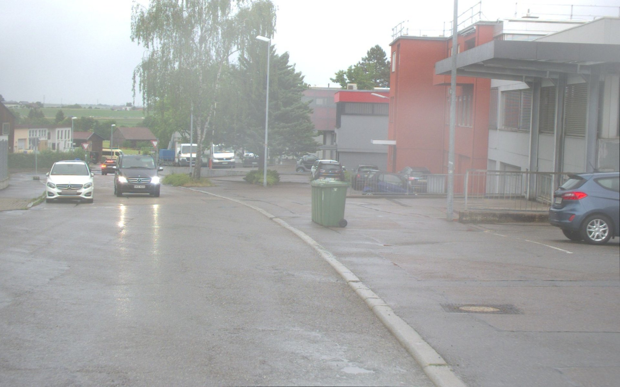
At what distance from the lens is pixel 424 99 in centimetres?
7030

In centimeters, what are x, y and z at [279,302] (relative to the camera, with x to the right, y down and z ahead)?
(-32, 125, 1233)

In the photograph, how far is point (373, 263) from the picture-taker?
1668 centimetres

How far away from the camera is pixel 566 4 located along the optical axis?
57.0 metres

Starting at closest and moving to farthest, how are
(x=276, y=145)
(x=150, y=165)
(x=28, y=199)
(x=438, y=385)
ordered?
1. (x=438, y=385)
2. (x=28, y=199)
3. (x=150, y=165)
4. (x=276, y=145)

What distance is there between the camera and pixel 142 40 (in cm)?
6512

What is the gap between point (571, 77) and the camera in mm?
40195

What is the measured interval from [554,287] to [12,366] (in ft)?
24.6

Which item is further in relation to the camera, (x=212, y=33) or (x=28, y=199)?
(x=212, y=33)

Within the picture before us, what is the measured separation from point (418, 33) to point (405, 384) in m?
63.3

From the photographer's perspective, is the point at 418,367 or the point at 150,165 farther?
the point at 150,165

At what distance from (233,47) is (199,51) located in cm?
210

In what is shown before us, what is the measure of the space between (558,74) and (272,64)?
94.2 ft

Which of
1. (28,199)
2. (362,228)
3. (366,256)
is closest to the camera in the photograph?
(366,256)

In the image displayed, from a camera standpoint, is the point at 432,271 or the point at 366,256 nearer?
the point at 432,271

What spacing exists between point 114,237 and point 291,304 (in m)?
10.9

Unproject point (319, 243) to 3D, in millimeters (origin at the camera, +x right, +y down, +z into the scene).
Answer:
(225, 1020, 21053)

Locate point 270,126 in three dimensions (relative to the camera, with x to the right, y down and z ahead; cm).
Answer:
(-223, -375, 6632)

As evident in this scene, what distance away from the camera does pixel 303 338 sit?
986 centimetres

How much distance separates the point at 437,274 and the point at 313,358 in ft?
21.4

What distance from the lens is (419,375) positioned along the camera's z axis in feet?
26.9

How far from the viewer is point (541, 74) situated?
40.3 meters

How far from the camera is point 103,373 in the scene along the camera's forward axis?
26.9 feet
